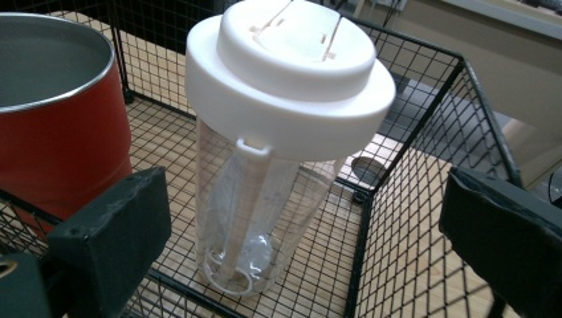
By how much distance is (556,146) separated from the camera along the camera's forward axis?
1.451 metres

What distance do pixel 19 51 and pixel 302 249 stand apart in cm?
23.5

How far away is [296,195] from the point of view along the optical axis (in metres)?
0.126

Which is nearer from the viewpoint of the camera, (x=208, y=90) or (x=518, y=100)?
(x=208, y=90)

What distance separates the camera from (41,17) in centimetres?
15.7

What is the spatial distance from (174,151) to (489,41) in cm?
143.5

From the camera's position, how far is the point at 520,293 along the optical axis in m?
0.063

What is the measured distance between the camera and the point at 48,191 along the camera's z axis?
144 mm

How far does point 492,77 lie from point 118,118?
1553 millimetres

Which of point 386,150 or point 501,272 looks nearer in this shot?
point 501,272

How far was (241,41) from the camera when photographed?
9.1cm

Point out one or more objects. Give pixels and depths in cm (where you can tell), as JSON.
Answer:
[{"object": "clear bottle", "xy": [265, 199]}, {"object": "white lid", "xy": [292, 73], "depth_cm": 8.8}]

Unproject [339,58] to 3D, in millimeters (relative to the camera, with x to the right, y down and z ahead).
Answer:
(20, -34, 96)

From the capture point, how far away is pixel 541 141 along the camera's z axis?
153.6cm

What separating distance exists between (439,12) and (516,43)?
12.91 inches

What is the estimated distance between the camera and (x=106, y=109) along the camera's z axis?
0.142 meters

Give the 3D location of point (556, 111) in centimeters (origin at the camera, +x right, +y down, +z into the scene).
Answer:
(120.2, -20.8, 124.5)

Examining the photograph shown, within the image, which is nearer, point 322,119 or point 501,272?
point 501,272
